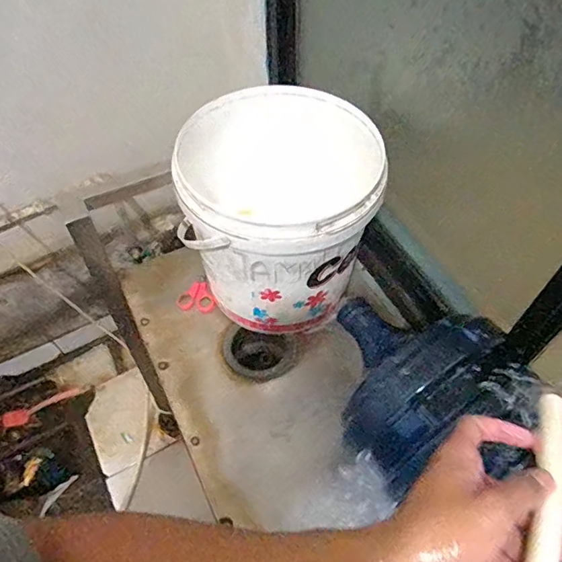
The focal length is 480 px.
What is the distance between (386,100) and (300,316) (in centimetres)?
36.6

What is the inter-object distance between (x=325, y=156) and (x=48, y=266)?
90.3 cm

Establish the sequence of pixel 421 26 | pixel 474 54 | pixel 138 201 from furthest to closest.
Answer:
pixel 138 201
pixel 421 26
pixel 474 54

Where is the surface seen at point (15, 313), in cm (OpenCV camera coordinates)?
(-73.1, 9.0, 133.4)

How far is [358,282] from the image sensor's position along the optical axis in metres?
0.96

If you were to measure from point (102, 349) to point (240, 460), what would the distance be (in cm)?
103.9

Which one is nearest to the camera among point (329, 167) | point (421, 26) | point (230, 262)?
point (421, 26)

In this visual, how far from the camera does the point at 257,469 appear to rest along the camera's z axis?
2.448 feet

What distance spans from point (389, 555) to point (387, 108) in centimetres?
61.3

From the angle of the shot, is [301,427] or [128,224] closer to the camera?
[301,427]

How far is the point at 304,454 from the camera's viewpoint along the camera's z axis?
758 millimetres

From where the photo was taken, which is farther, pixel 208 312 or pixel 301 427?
pixel 208 312

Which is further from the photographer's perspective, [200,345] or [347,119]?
[200,345]

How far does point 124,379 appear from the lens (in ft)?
5.00

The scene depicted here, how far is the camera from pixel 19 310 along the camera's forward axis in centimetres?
133.1

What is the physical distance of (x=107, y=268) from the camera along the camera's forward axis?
1387 mm

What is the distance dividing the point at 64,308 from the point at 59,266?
0.14m

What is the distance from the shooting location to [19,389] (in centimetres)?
158.4

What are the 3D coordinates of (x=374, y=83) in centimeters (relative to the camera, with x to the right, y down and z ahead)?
(14.2, -29.9, 73.3)

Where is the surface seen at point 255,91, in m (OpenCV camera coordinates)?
(-0.041, -0.301, 0.770)

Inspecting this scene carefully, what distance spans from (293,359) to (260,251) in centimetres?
25.8

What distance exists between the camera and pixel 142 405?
1.47 m

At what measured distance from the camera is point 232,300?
0.81 meters
